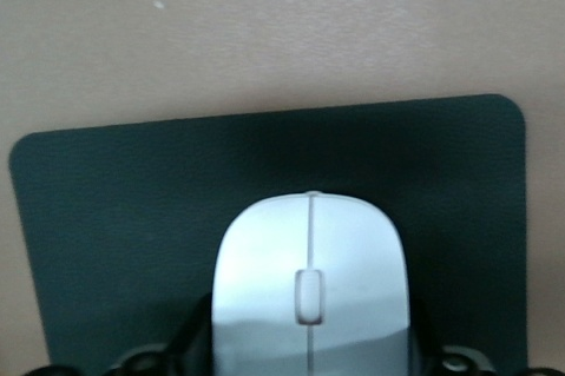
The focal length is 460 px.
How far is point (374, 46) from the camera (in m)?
0.140
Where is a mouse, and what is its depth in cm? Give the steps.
Location: (311, 311)
Edges: (211, 307), (408, 307)
Size in the image = 408 - 211 = 197 px
True size ≈ 5.6 cm
Distance = focal length · true size / size in the image = 460 · 5.6 / 197 = 13.1 cm
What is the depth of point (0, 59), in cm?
13.9
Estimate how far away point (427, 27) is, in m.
0.139
